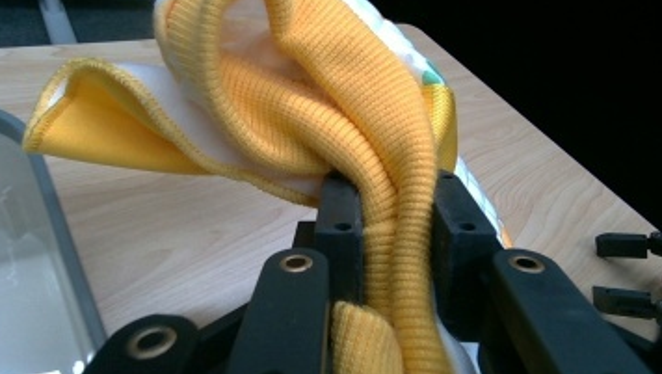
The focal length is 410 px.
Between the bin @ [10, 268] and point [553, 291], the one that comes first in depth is point [553, 291].
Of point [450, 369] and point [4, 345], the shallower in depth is point [450, 369].
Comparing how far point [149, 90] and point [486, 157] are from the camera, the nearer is point [149, 90].
